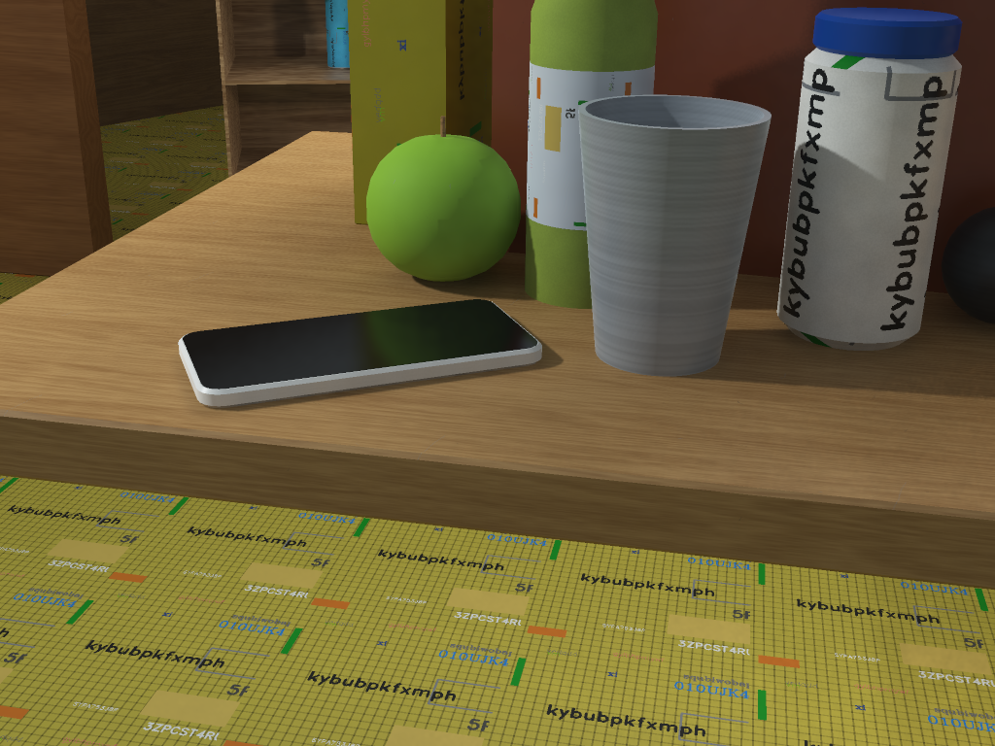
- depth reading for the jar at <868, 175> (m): 0.504
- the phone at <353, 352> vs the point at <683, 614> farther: point at <683, 614>
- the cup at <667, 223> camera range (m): 0.476
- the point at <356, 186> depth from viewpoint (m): 0.716
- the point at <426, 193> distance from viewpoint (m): 0.580
